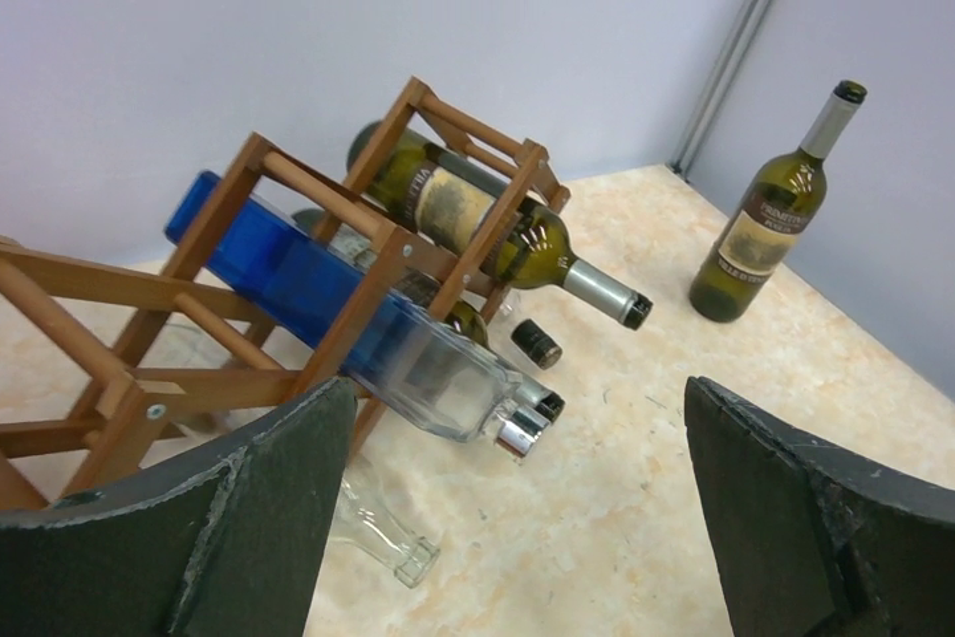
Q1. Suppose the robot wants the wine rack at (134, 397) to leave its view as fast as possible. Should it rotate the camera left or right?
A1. right

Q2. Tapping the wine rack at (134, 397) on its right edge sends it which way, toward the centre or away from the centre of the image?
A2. away from the centre

